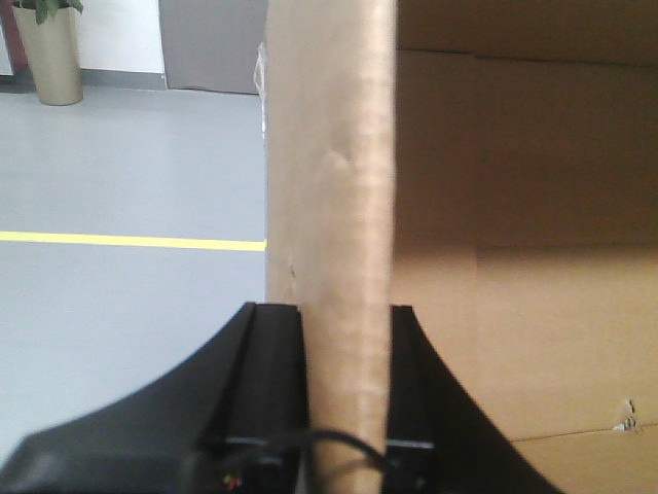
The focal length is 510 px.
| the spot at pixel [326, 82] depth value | 0.110 m |
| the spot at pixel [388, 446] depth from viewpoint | 0.074 m |
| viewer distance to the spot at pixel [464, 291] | 0.338 m |
